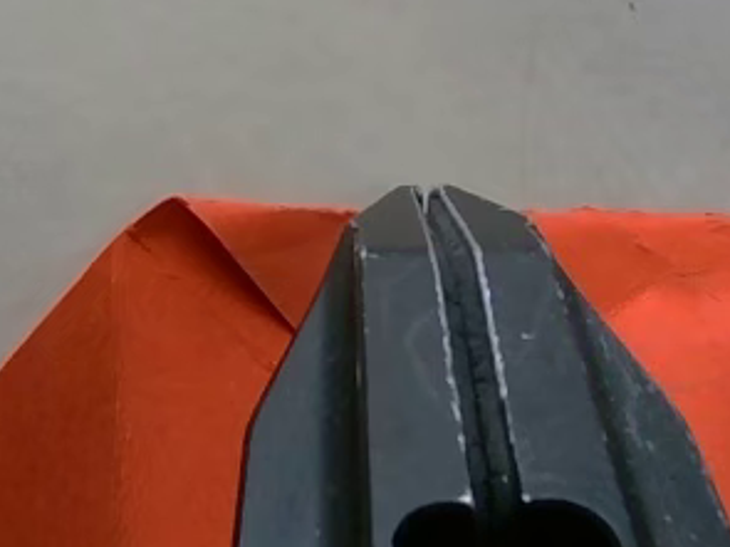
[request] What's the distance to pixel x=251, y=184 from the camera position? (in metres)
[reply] 0.108m.
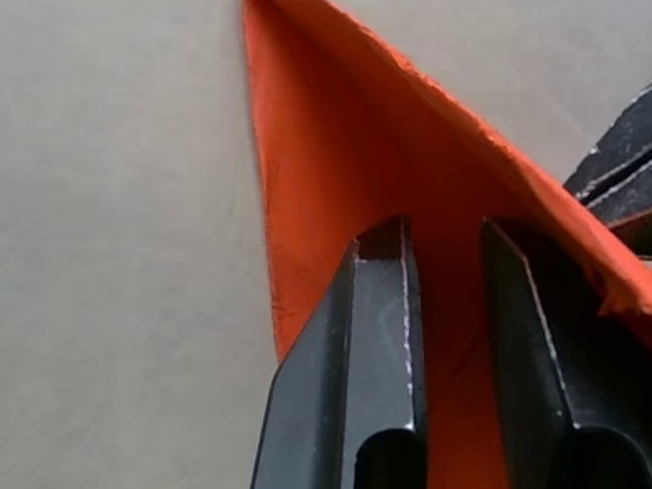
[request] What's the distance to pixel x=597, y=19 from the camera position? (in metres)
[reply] 0.143m.
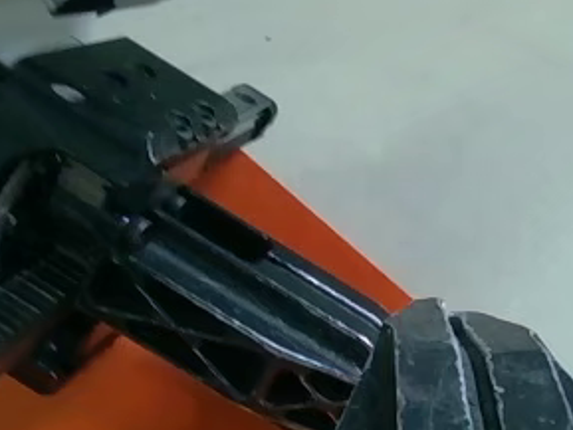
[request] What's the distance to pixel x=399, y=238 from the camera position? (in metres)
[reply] 0.199m.
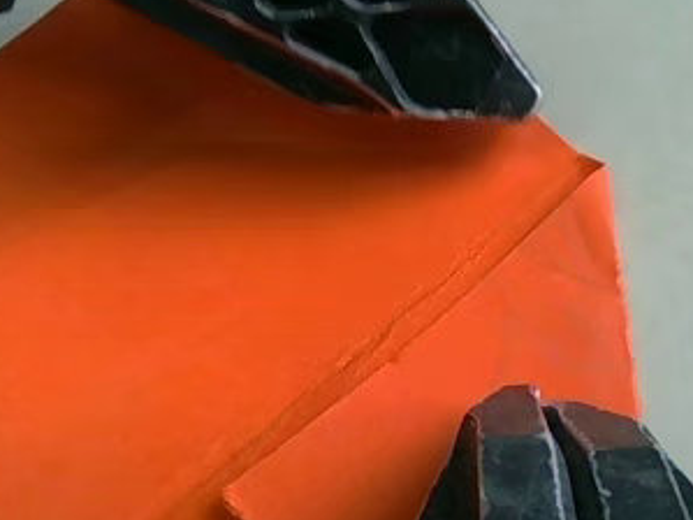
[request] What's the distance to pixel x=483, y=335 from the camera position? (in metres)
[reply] 0.110m.
